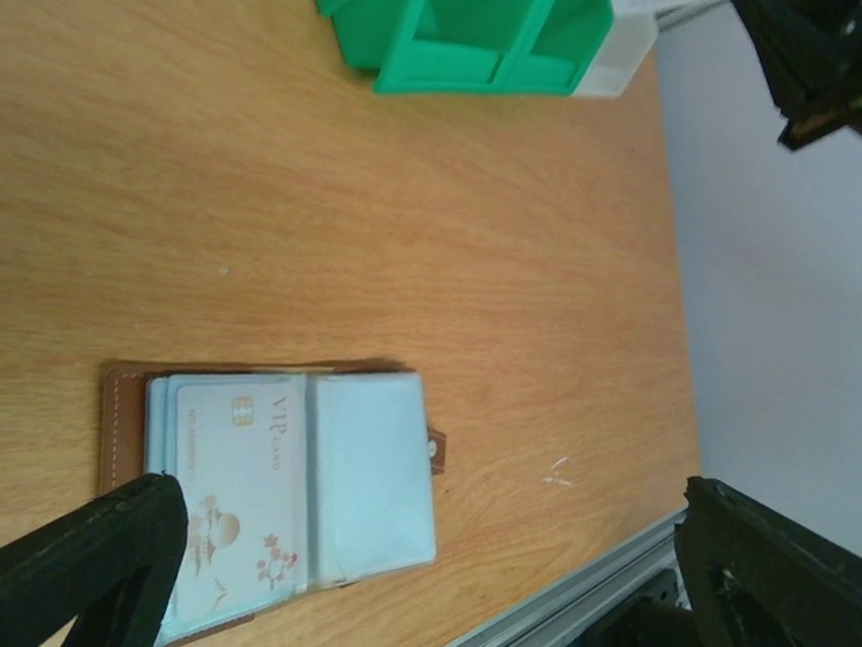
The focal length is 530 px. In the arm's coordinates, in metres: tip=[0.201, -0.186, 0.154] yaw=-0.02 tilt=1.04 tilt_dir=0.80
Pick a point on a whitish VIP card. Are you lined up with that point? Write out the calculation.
Whitish VIP card: pixel (240, 430)
Going straight down, the gripper lands at: (128, 471)
Gap right in the image ≈ 0.039 m
Gap up in the image ≈ 0.016 m
Image right, in the arm's axes = (cos(yaw), sin(yaw)) = (cos(-0.02), sin(-0.02)) = (1.000, -0.020)
Image up, in the arm's axes = (-sin(yaw), cos(yaw)) = (0.020, 1.000)
Move = gap right × image right + gap up × image up = 0.039 × (1.000, -0.020) + 0.016 × (0.020, 1.000) = (0.039, 0.015) m
Goal = tip + move = (0.201, -0.186) + (0.039, 0.015) = (0.240, -0.171) m
Distance to move = √(0.039² + 0.015²) = 0.042 m
Lined up (within 0.02 m)? 0.042 ≥ 0.02, so no
